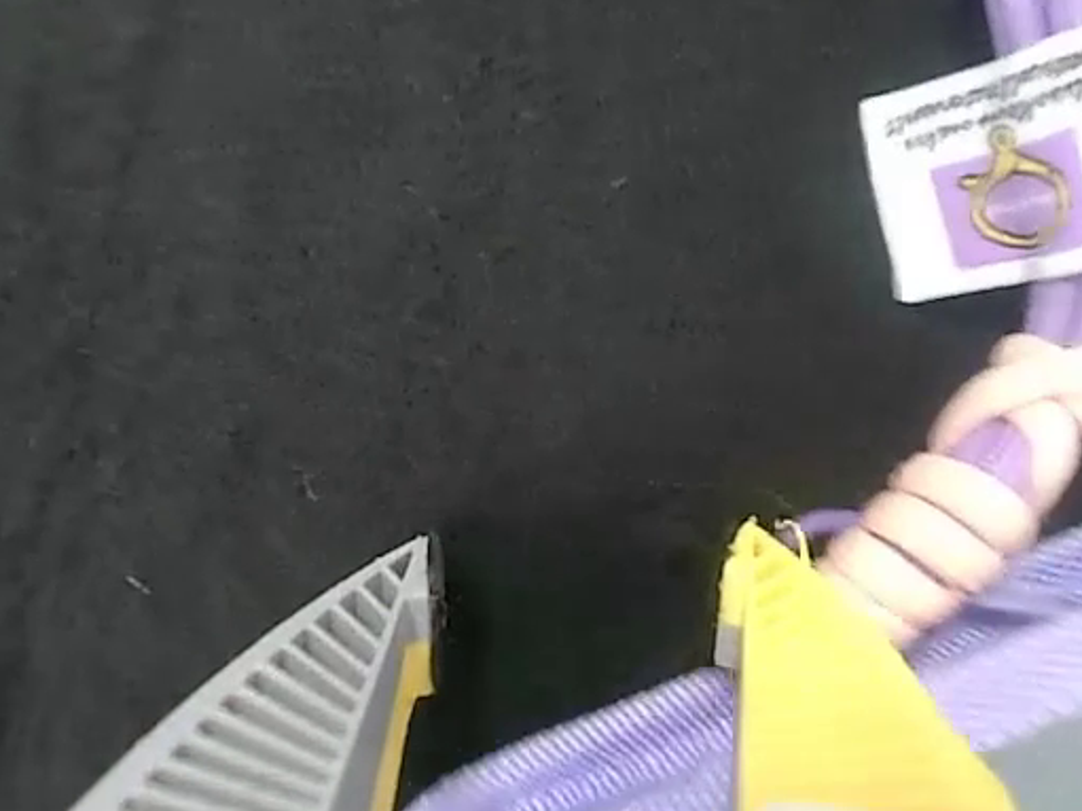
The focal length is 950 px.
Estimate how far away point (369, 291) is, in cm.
17.3
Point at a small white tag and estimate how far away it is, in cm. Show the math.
Pixel: (1002, 178)
Opposite edges: (982, 66), (1026, 280)
Apparent size = √((1026 − 982)² + (280 − 66)²) = 218 px
True size ≈ 3.8 cm
Distance = focal length × true size ÷ apparent size = 950 × 3.8 ÷ 218 = 16.6 cm
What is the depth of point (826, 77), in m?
0.177
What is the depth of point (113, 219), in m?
0.175
